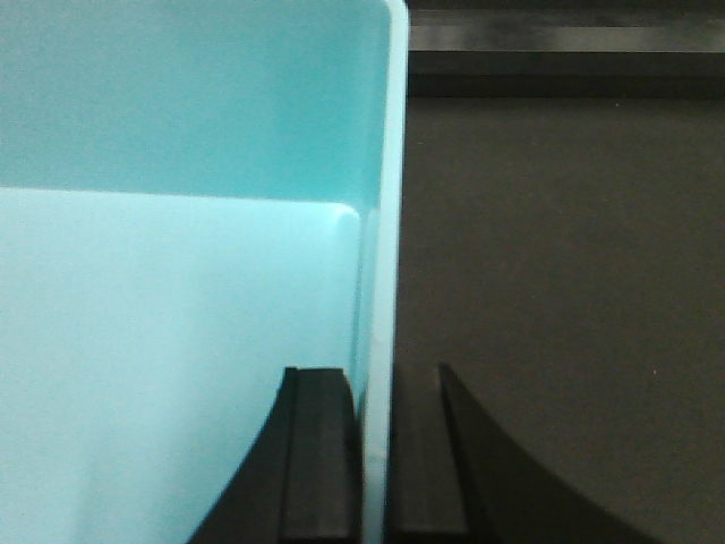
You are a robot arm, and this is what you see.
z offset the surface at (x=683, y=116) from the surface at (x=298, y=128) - 23.1 inches
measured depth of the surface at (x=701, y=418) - 19.0 inches
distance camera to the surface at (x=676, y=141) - 30.1 inches
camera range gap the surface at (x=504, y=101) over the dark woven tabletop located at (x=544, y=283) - 8.3 inches
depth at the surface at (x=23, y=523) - 7.6 inches
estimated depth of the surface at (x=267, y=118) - 8.2 inches
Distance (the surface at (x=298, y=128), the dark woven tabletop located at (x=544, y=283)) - 18.3 inches
